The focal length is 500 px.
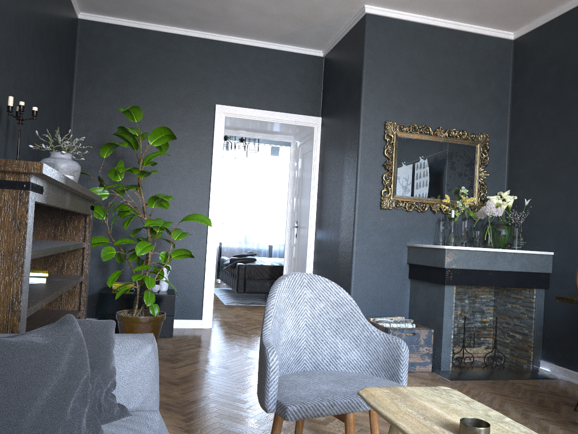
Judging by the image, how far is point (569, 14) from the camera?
4.08 m

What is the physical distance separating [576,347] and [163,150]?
3.61 m

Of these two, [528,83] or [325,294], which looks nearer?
[325,294]

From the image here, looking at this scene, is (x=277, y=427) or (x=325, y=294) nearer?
(x=277, y=427)

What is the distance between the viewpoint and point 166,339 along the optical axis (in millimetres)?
4411

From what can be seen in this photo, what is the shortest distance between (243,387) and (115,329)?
173cm

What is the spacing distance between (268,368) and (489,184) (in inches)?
142

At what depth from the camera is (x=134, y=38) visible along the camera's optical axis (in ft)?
16.2

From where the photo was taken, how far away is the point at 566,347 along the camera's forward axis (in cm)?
390

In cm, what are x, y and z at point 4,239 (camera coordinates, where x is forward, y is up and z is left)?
(175, -5, 100)

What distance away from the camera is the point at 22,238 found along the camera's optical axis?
1.76m

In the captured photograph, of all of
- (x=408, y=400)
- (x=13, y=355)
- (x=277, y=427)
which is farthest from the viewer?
(x=277, y=427)

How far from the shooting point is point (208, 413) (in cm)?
266

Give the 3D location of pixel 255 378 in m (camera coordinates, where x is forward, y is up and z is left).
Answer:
(3.38, -1.03, 0.23)

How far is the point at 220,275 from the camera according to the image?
867cm

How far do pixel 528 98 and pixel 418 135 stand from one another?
3.46 ft

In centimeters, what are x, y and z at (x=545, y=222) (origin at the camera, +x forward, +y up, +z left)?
(419, 2, -215)

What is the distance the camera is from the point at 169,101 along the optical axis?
5025 mm

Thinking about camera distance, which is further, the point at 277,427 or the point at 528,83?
the point at 528,83

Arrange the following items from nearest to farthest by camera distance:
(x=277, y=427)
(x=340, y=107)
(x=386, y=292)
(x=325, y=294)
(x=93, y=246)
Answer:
1. (x=277, y=427)
2. (x=325, y=294)
3. (x=93, y=246)
4. (x=386, y=292)
5. (x=340, y=107)

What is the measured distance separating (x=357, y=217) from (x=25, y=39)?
2749 millimetres

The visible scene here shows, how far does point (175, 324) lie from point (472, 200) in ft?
10.1

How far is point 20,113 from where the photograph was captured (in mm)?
2642
